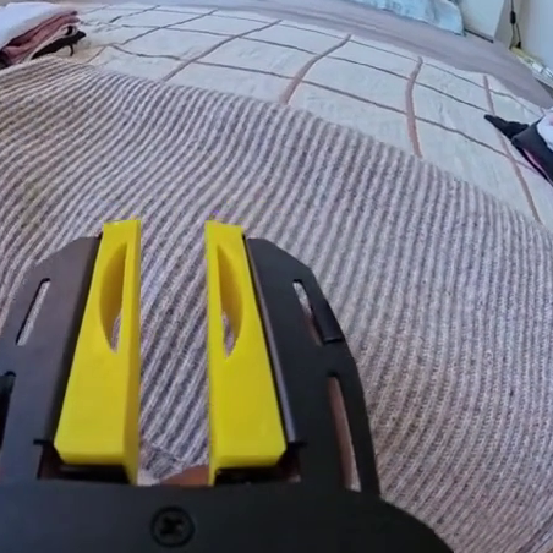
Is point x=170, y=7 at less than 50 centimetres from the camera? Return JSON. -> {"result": false}
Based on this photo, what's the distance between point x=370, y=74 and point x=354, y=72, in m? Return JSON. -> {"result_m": 0.036}
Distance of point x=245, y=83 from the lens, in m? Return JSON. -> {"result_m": 0.473}
